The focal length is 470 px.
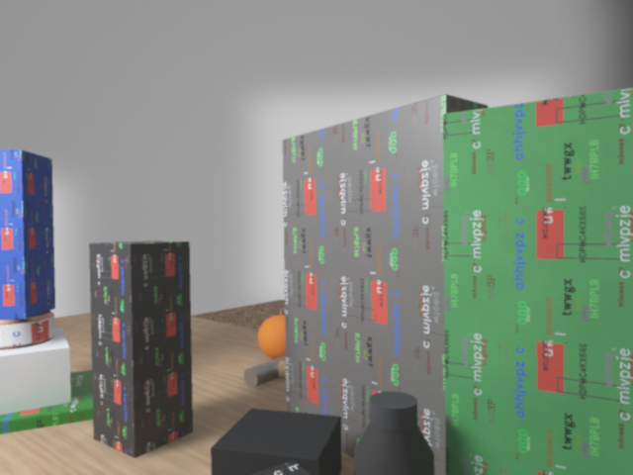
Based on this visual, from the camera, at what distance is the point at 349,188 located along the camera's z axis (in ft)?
1.44

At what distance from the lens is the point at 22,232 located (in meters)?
0.55

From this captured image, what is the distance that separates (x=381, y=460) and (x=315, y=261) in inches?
9.27

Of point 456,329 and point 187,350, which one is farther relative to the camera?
point 187,350

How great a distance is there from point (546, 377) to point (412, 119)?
0.21m

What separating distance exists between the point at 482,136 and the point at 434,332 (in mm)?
158

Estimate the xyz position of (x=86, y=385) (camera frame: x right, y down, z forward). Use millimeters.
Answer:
(-305, 196, 621)

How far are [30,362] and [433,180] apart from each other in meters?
0.49

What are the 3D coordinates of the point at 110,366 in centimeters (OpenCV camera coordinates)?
(-20.6, 12.9, 46.8)

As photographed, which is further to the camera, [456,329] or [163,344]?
[163,344]

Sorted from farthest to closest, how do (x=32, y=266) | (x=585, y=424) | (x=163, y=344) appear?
(x=32, y=266)
(x=163, y=344)
(x=585, y=424)

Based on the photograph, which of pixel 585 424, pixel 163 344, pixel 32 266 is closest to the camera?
pixel 585 424

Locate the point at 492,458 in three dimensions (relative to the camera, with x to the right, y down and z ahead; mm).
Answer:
(105, 133, 281)

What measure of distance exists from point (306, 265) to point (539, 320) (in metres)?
0.27

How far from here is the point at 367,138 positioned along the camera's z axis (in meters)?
0.42

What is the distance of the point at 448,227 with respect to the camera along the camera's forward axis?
0.957ft

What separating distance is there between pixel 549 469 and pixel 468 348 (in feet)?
0.25

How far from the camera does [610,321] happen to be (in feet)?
0.81

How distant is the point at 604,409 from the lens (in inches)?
9.86

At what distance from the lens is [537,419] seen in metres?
0.27

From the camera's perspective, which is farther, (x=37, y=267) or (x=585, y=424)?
(x=37, y=267)

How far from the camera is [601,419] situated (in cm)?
25.1

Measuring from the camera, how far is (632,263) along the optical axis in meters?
0.24
